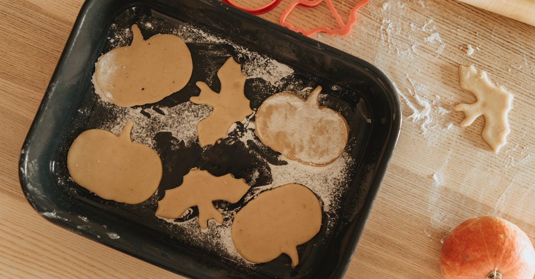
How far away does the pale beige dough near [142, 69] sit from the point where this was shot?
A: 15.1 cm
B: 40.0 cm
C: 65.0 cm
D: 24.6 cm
B
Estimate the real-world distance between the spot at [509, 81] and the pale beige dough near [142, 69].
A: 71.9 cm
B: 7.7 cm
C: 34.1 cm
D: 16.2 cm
C
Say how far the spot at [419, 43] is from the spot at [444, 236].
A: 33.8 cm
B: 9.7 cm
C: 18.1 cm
C
